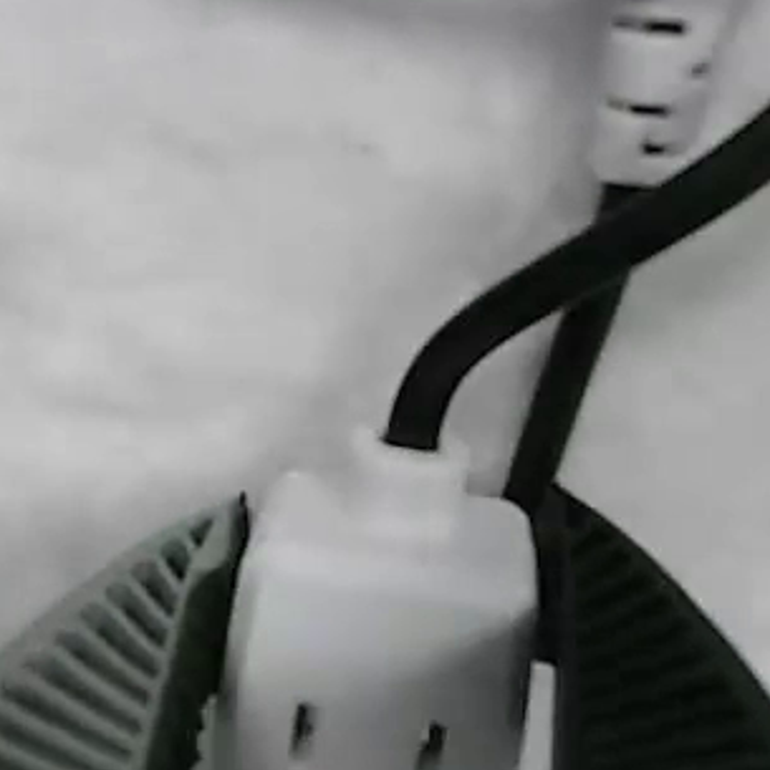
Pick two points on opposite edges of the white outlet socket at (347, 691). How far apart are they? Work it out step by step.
Real span ≈ 2.7 cm
Edges: (223, 673), (520, 717)
Span in pixels = √((520 - 223)² + (717 - 673)²) = 300 px
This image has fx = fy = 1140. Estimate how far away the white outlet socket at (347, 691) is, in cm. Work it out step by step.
Distance = focal length · real span / span in pixels = 1140 · 2.7 / 300 = 10.3 cm
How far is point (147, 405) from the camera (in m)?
0.13
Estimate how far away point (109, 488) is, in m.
0.13
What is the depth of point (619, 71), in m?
0.11
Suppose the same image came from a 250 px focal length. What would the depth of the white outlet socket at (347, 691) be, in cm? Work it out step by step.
Distance = focal length · real span / span in pixels = 250 · 2.7 / 300 = 2.2 cm
